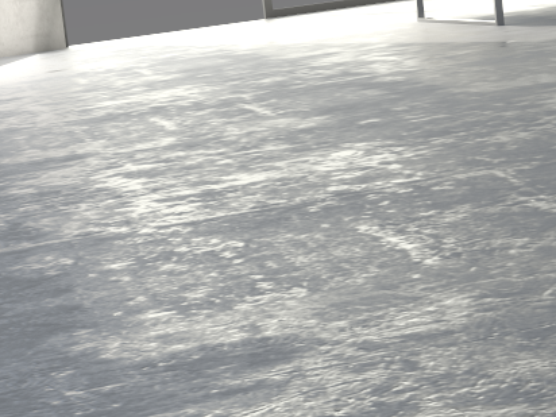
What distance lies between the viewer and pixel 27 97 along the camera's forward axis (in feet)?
13.8

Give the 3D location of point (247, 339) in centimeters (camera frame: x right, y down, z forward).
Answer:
(-3, 14, 135)

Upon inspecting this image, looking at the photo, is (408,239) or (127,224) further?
(127,224)

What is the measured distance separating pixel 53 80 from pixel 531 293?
11.9ft

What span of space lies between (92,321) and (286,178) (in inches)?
32.4

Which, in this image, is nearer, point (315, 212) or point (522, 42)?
point (315, 212)

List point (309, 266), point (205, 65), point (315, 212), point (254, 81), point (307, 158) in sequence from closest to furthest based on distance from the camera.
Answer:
point (309, 266), point (315, 212), point (307, 158), point (254, 81), point (205, 65)

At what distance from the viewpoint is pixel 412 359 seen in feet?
4.07

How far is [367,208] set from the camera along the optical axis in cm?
192

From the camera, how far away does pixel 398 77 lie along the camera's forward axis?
3567 mm

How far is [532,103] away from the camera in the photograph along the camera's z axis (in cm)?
280

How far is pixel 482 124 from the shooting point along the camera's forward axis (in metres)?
2.59

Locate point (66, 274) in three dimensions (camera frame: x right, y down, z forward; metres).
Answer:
(-0.30, 0.10, 1.70)

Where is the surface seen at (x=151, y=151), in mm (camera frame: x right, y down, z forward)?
(-285, -127, 2703)

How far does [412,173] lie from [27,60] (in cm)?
435

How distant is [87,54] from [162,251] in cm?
442

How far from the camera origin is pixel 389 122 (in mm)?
2757

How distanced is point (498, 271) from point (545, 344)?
0.88 ft

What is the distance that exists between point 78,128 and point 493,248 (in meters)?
1.82

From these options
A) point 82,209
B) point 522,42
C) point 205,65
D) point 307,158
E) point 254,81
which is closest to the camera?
point 82,209

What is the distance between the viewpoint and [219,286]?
1.56m

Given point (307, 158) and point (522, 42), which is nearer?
point (307, 158)

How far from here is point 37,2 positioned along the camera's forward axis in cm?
663
